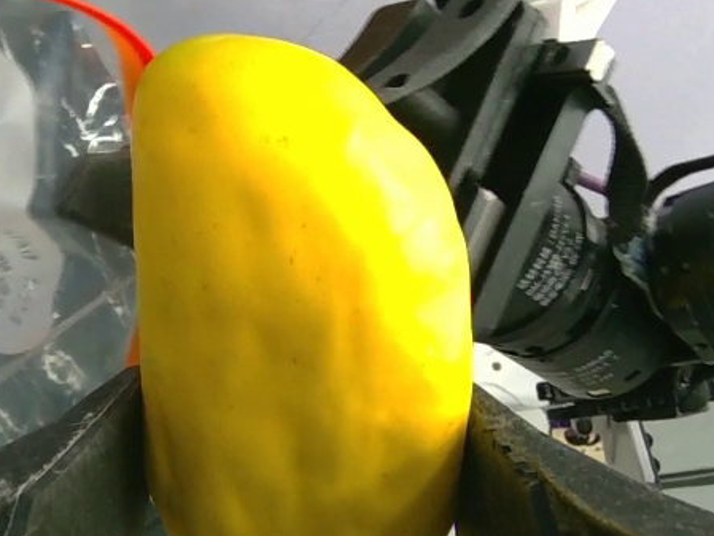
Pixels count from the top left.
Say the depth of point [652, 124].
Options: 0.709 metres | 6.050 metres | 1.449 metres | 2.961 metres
0.709 metres
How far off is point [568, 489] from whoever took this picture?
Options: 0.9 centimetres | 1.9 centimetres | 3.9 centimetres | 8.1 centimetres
8.1 centimetres
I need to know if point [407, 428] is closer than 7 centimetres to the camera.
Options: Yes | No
No
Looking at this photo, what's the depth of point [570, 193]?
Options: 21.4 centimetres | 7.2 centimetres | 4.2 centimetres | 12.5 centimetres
21.4 centimetres
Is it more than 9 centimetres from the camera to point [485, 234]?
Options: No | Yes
Yes
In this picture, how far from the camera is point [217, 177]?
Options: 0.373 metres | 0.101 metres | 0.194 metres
0.101 metres
